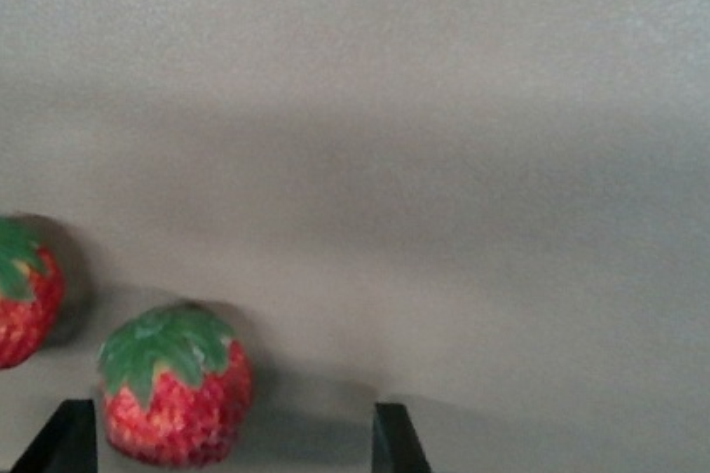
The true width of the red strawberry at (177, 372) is 3.0 cm.
